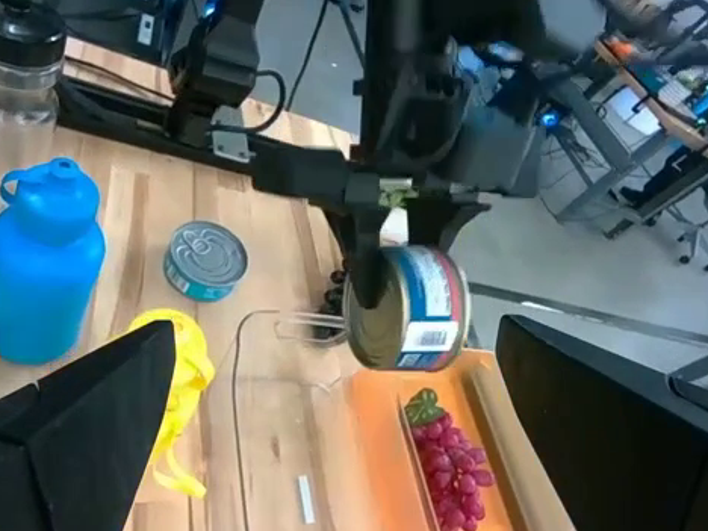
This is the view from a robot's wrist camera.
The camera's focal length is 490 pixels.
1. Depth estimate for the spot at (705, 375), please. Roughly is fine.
about 110 inches
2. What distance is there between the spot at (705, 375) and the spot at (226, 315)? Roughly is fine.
about 121 inches
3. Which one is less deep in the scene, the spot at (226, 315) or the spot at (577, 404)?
the spot at (577, 404)
